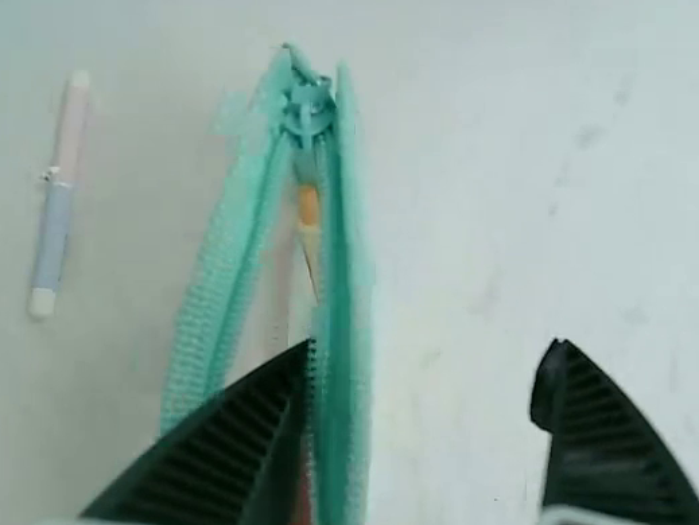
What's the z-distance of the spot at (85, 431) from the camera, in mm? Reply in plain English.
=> The range from the camera to the spot at (85, 431) is 315 millimeters.
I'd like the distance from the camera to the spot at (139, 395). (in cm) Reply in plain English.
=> The camera is separated from the spot at (139, 395) by 31.7 centimeters.
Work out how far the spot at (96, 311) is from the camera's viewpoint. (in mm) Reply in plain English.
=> In this image, the depth of the spot at (96, 311) is roughly 327 millimeters.
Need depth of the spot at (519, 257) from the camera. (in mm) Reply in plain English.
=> Seen from the camera, the spot at (519, 257) lies at a depth of 320 millimeters.
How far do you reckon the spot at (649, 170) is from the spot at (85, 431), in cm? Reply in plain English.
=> The distance of the spot at (649, 170) from the spot at (85, 431) is about 32.4 centimeters.
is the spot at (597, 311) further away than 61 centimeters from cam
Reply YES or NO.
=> NO.
